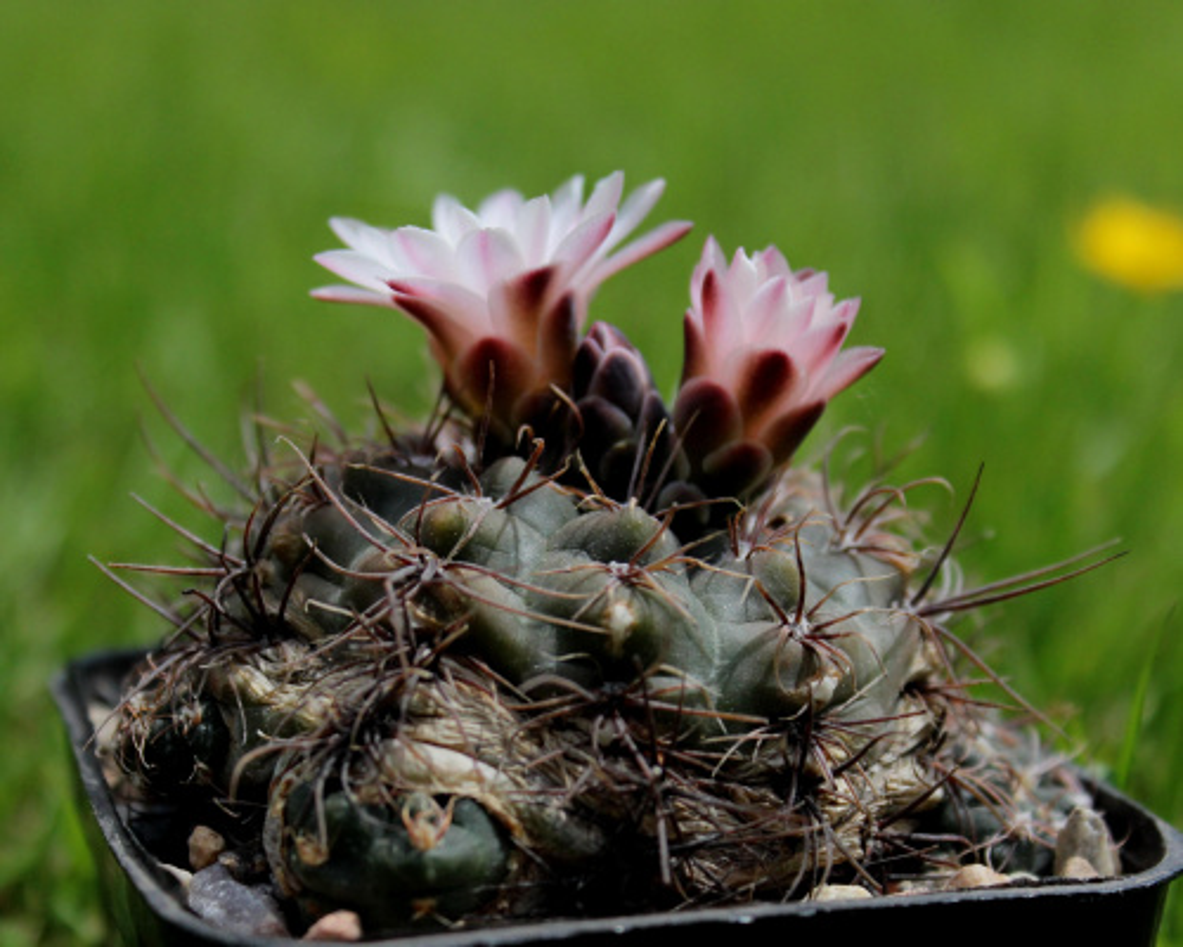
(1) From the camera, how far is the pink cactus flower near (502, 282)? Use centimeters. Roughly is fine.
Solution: Roughly 20 cm from the viewpoint.
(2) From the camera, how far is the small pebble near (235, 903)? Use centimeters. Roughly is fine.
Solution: Roughly 19 cm from the viewpoint.
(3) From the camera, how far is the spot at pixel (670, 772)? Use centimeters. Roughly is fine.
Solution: Roughly 18 cm from the viewpoint.
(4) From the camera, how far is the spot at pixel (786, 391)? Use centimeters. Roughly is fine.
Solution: Roughly 20 cm from the viewpoint.
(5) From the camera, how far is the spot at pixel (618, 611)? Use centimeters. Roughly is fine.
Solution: Roughly 18 cm from the viewpoint.
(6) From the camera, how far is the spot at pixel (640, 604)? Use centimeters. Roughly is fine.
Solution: Roughly 18 cm from the viewpoint.
